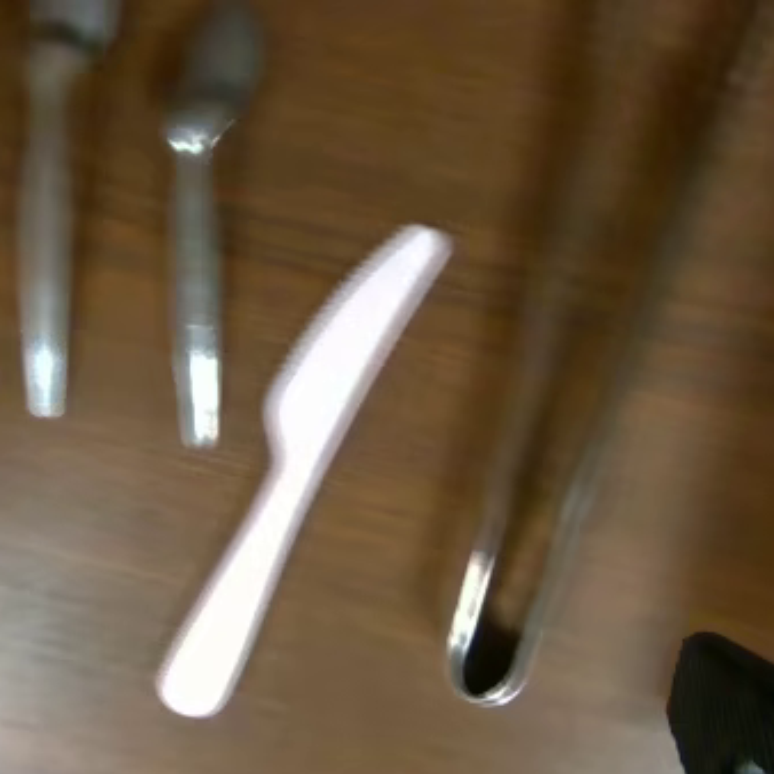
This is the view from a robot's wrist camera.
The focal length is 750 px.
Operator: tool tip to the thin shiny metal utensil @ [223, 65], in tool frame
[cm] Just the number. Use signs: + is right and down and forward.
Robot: (-2.9, -6.8, 16.4)
